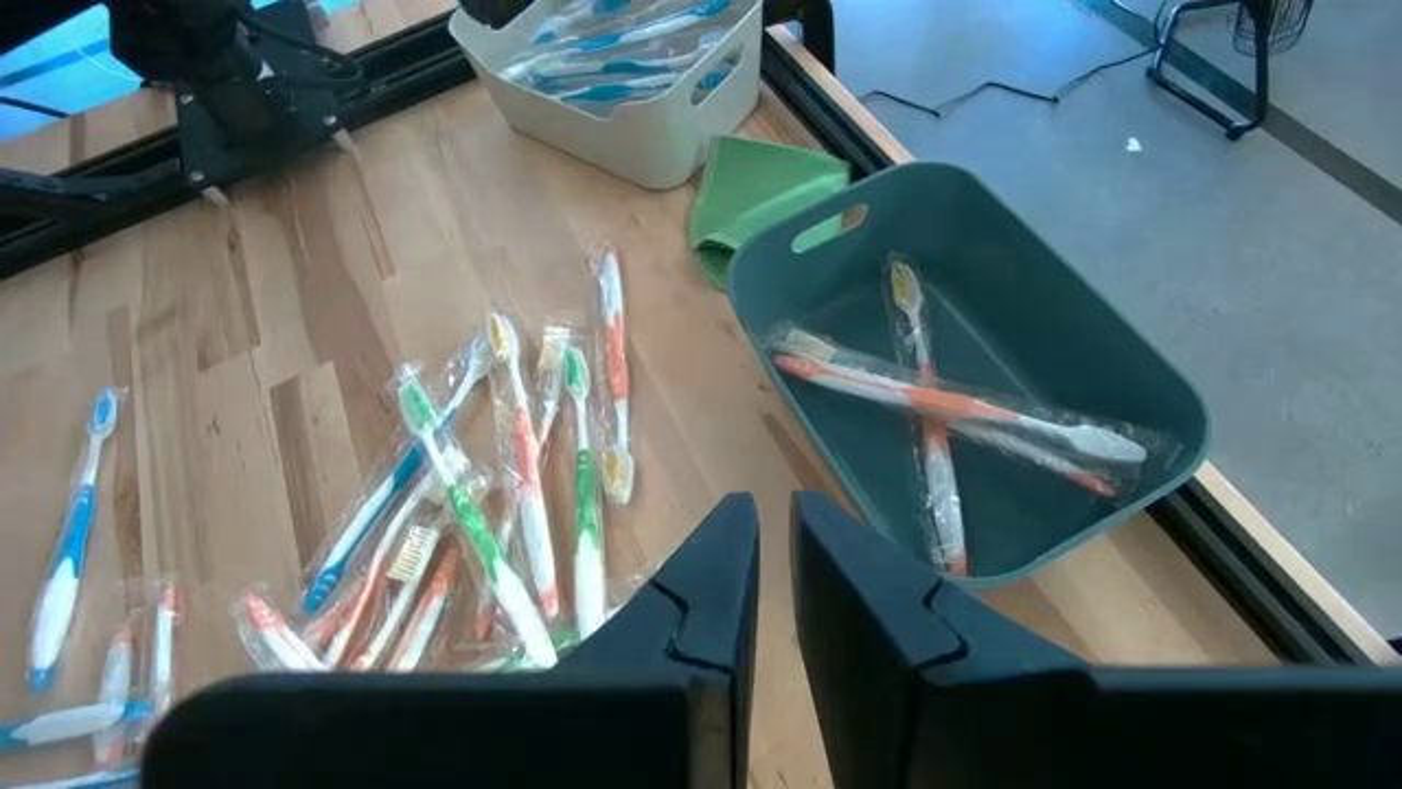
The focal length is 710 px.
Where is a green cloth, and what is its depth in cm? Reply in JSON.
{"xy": [767, 178], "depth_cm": 46.9}
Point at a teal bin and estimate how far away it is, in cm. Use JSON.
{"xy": [1030, 336], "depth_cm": 36.6}
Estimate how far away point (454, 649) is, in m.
0.353
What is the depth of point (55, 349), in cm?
49.5
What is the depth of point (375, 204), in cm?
52.6
